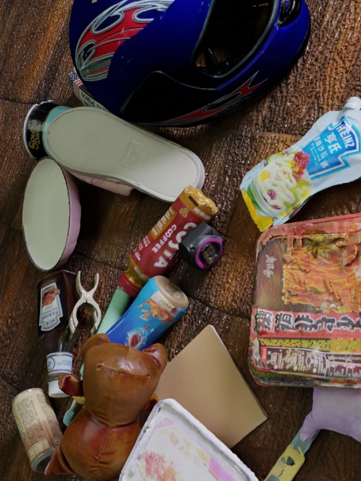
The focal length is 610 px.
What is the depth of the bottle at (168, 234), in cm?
86.5
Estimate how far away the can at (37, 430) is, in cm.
92.3
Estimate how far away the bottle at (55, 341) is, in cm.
96.9
